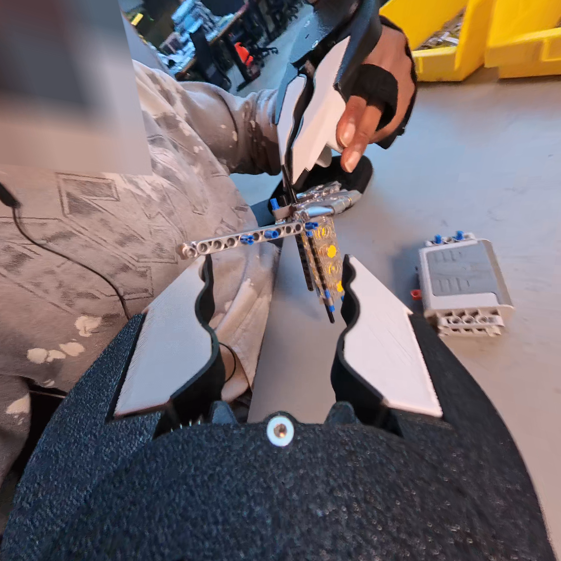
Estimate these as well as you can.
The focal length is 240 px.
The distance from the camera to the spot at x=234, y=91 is 434 centimetres.
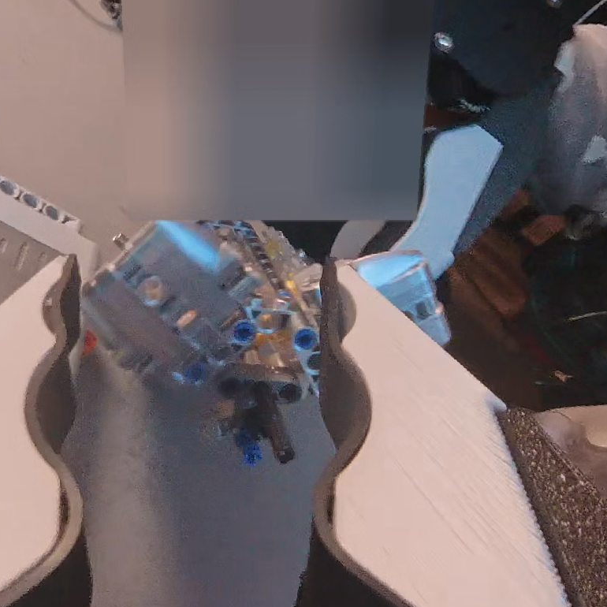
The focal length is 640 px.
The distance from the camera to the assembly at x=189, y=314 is 16 centimetres.
